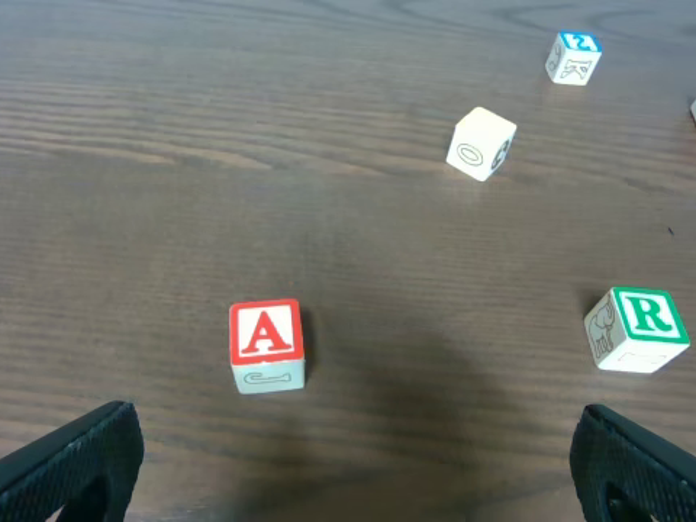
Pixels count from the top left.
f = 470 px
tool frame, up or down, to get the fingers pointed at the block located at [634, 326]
Down.
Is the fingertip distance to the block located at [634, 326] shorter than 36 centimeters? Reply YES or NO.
YES.
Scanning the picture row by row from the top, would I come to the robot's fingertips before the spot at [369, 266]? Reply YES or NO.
NO.
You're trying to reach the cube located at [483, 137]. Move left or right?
Right.
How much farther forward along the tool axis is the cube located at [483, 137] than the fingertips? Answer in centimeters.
22.4 centimeters.
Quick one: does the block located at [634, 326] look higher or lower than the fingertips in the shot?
Higher.
